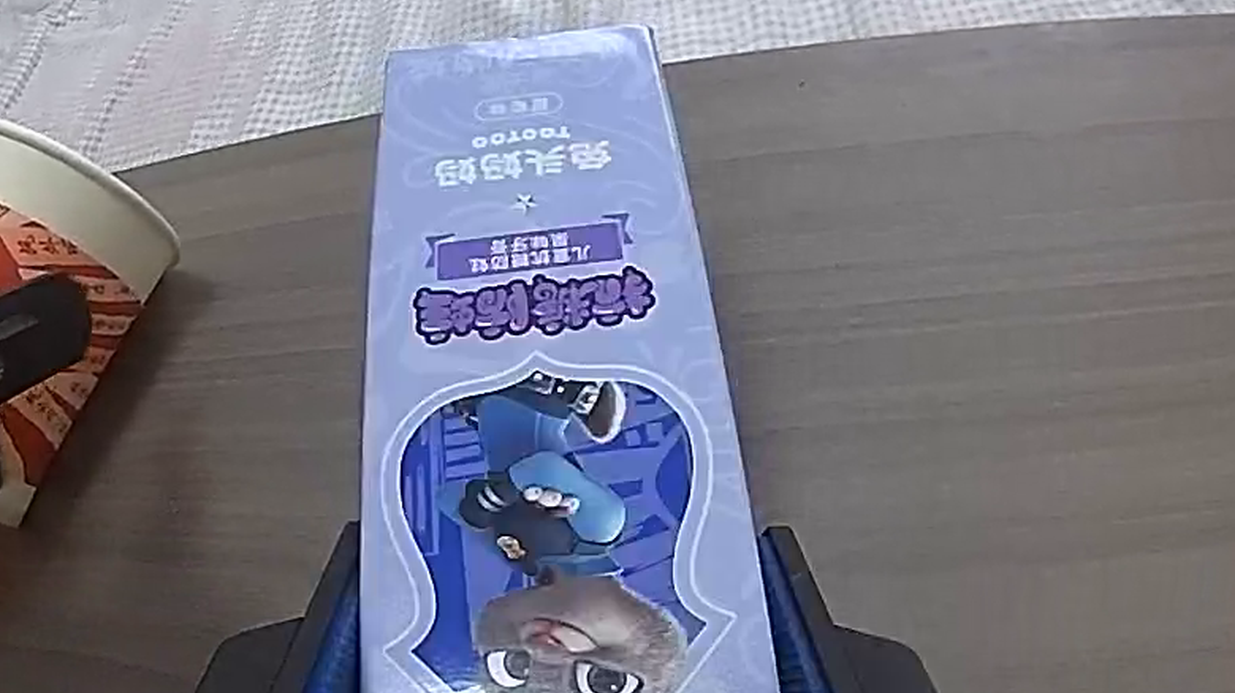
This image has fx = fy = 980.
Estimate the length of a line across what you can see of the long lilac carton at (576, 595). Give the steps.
True span ≈ 4.2 cm
Edge pixels: (361, 620), (759, 574)
Span in pixels = √((759 - 361)² + (620 - 574)²) = 401 px
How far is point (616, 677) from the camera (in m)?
0.094
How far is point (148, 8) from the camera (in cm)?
58.2
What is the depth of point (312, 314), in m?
0.219
